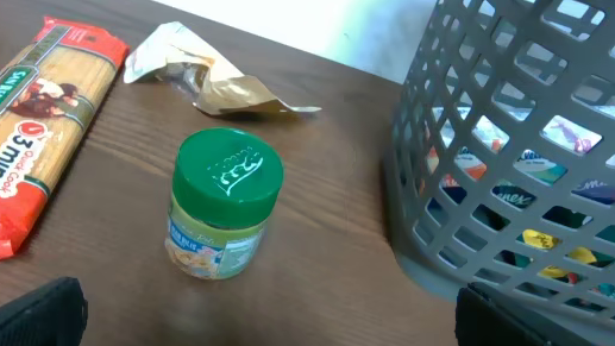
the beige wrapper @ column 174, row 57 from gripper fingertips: 35.9 centimetres.
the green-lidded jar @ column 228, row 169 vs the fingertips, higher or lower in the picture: Higher.
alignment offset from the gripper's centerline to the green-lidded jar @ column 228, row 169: Left 2.4 centimetres and down 3.0 centimetres.
